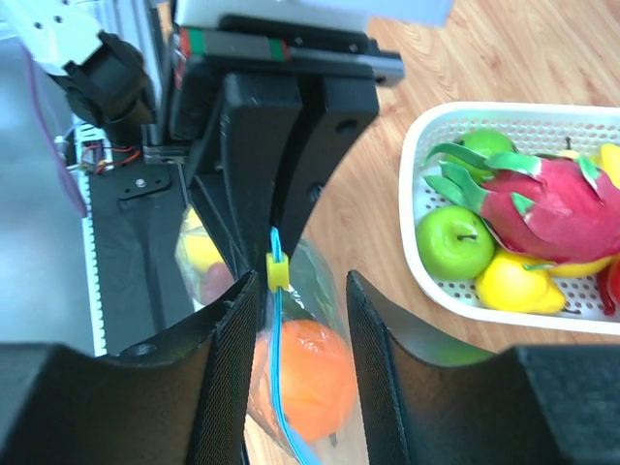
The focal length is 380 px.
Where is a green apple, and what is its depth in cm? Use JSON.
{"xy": [453, 242], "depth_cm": 37.1}
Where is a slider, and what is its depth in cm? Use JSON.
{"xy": [278, 271], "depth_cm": 15.8}
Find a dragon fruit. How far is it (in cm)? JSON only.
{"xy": [542, 208], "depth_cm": 30.6}
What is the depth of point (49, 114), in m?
0.539
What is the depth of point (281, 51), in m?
0.108
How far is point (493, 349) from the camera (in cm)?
40.0
